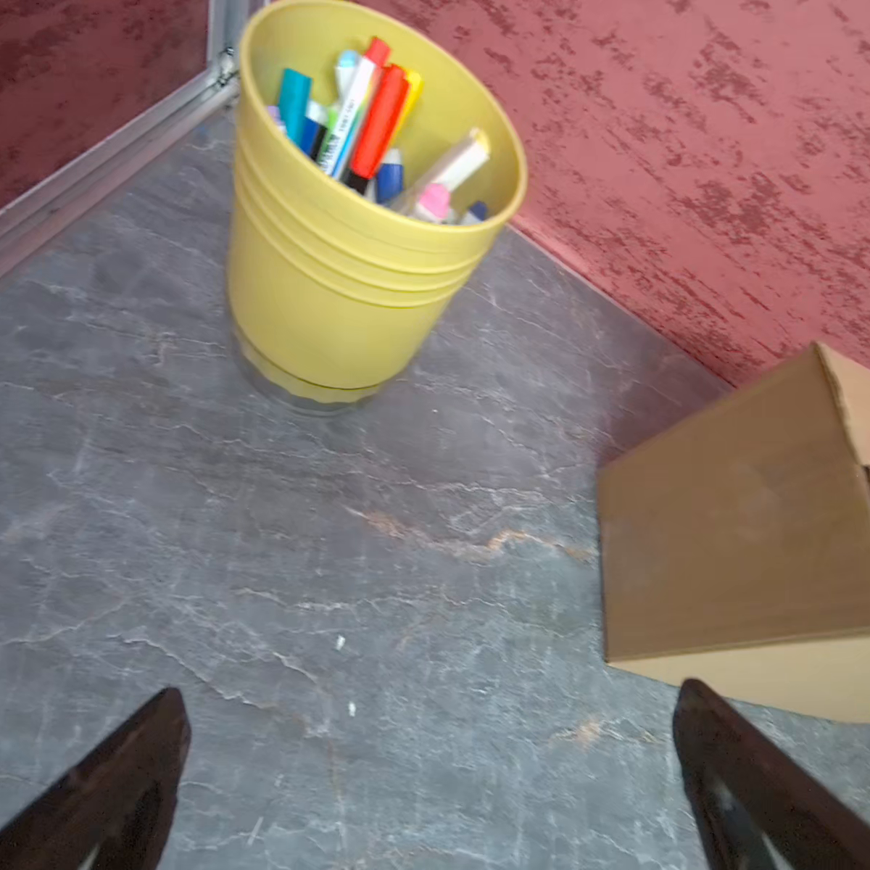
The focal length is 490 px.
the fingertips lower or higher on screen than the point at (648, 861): higher
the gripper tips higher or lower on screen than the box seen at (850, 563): lower
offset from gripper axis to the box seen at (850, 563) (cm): right by 17, down by 5
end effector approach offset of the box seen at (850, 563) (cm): 9
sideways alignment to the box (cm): right by 17
